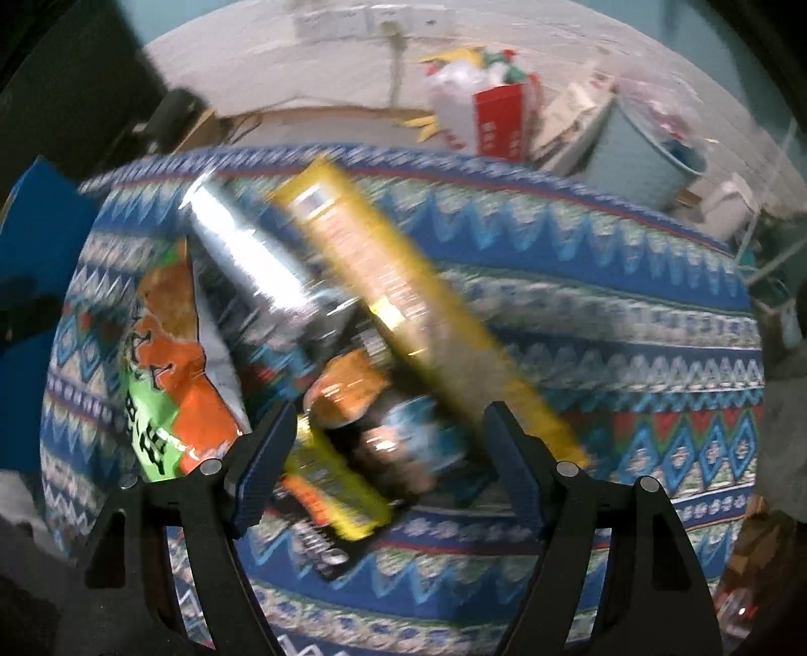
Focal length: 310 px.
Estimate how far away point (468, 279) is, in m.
0.162
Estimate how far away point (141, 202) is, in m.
0.186
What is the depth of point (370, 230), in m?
0.136
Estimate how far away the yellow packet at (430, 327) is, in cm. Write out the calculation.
Physical size: about 3.5 cm
Opposite edges: (401, 354), (462, 300)
Apparent size = sqrt((462 - 401)^2 + (354 - 300)^2) = 81 px
Depth = focal length * physical size / apparent size = 310 * 3.5 / 81 = 13.4 cm
